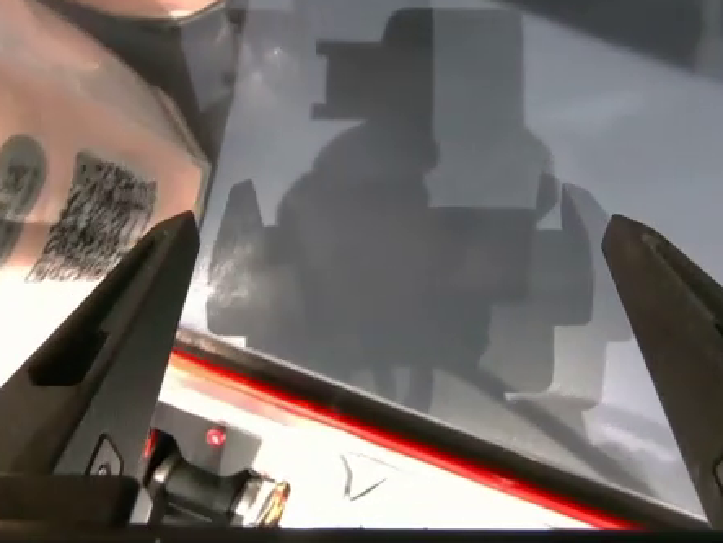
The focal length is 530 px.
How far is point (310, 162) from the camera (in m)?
0.171
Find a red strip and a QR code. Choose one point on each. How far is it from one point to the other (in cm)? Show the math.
Red strip: pixel (188, 364), depth ≈ 17.1 cm
QR code: pixel (96, 230), depth ≈ 11.3 cm
Difference in the image plane ≈ 4.1 cm
Depth difference = 17.1 - 11.3 = 5.8 cm
Distance = √(difference in the image plane² + depth difference²) = √(4.1² + 5.8²) = 7.1 cm
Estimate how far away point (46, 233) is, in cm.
10.0
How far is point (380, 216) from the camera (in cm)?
17.0
